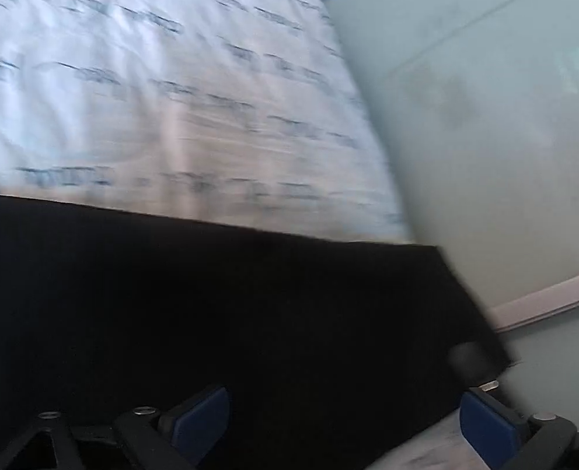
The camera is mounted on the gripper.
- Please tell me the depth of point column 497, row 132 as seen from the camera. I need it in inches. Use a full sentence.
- From the viewpoint of this photo, point column 497, row 132 is 22.3 inches away.
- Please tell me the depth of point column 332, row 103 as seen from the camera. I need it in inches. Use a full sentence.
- From the viewpoint of this photo, point column 332, row 103 is 14.0 inches away.
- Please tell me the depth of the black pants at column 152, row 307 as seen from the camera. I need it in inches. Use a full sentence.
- From the viewpoint of this photo, the black pants at column 152, row 307 is 6.7 inches away.
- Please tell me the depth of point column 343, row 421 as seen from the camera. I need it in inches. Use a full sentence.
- From the viewpoint of this photo, point column 343, row 421 is 8.4 inches away.
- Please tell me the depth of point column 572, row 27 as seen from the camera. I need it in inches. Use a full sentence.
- From the viewpoint of this photo, point column 572, row 27 is 19.1 inches away.
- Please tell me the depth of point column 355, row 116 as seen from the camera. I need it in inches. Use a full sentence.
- From the viewpoint of this photo, point column 355, row 116 is 14.8 inches away.
